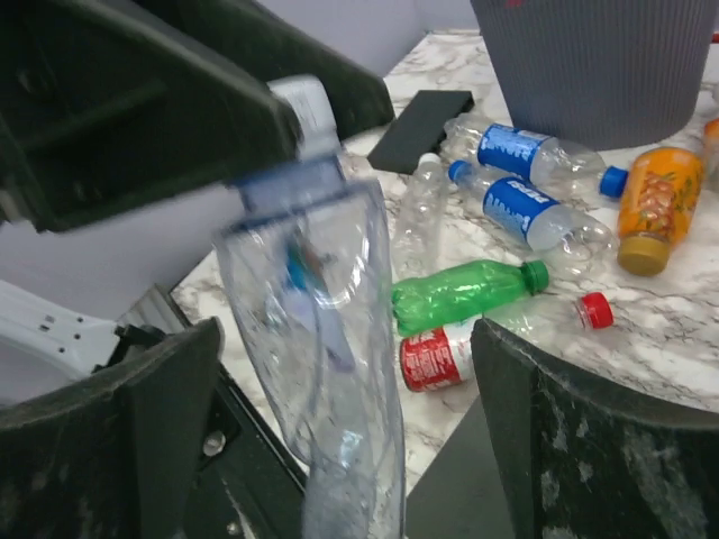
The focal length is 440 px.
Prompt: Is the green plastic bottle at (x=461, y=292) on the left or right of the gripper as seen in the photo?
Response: Right.

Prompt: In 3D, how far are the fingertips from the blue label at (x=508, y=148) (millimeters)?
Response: Approximately 438 mm.

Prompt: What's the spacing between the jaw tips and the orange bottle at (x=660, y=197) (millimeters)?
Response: Approximately 369 mm.

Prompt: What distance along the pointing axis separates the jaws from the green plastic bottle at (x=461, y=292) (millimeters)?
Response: Approximately 183 mm.

